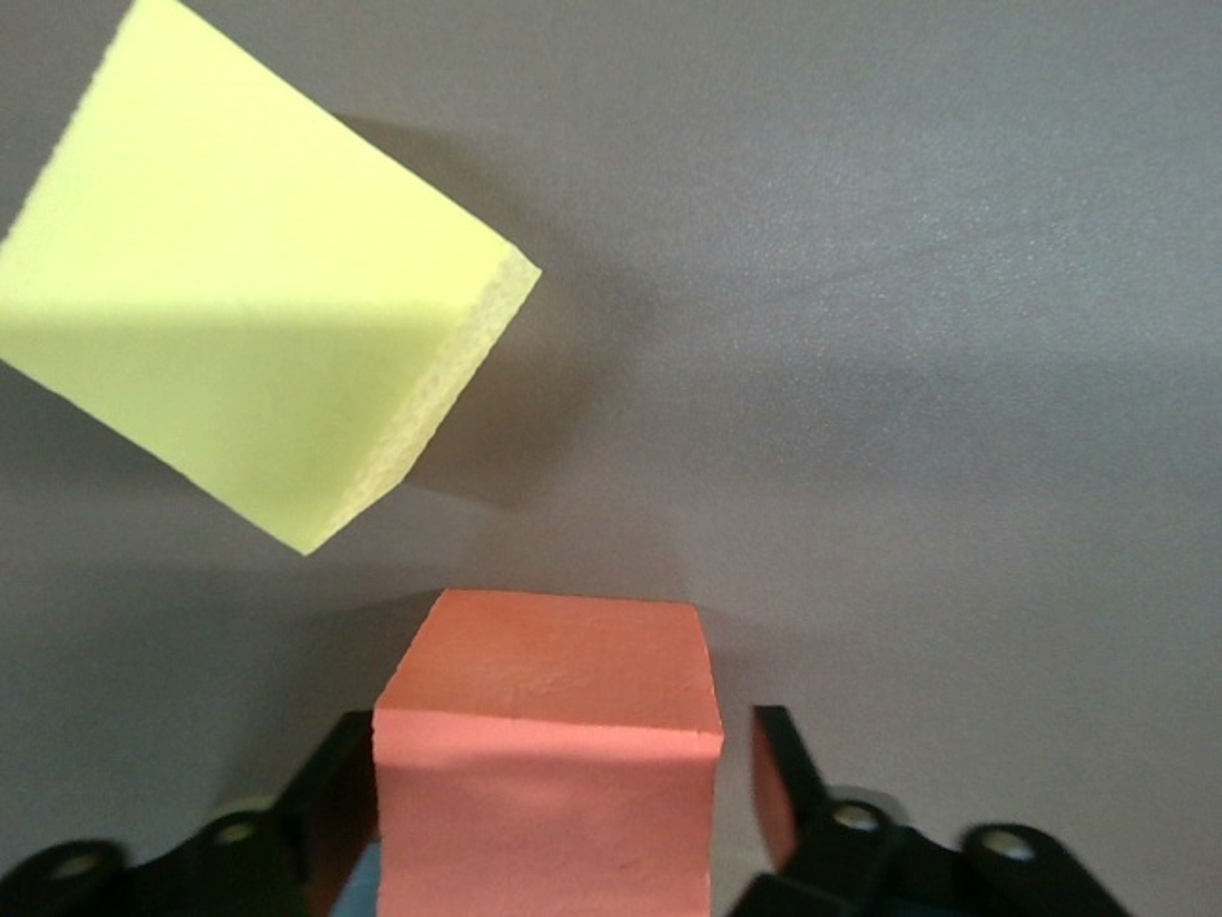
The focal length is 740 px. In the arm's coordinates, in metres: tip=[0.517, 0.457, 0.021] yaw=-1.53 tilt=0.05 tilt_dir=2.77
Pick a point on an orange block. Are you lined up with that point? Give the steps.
Orange block: at (543, 763)
Where the gripper would land: (566, 730)
Error right in the picture ≈ -0.001 m
Error up in the picture ≈ 0.016 m, after correcting for the viewing angle (in raw pixels, the point is below the landing spot)
Picture right, in the arm's axes = (cos(yaw), sin(yaw)) = (cos(-1.53), sin(-1.53)) = (0.041, -0.999)
Picture up, in the arm's axes = (-sin(yaw), cos(yaw)) = (0.999, 0.041)
Move = error right * picture right + error up * picture up = -0.001 * (0.041, -0.999) + 0.016 * (0.999, 0.041) = (0.016, 0.002) m
Target = tip + move = (0.517, 0.457) + (0.016, 0.002) = (0.533, 0.459) m
Distance to move = sqrt(0.016^2 + 0.002^2) = 0.016 m
Lined up (within 0.02 m)? 0.016 < 0.02, so yes
